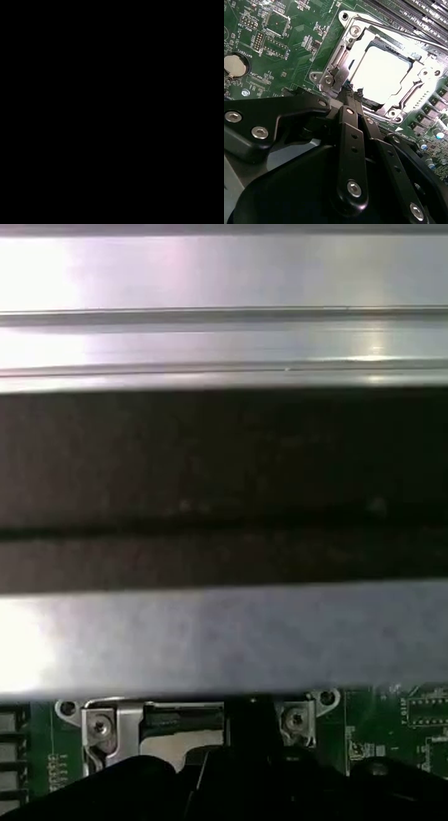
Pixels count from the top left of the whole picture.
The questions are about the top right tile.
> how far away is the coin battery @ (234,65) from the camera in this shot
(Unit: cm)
15.8 centimeters
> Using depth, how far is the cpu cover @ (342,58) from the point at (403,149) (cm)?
8.8 centimeters
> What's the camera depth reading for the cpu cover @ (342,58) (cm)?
15.4 centimeters
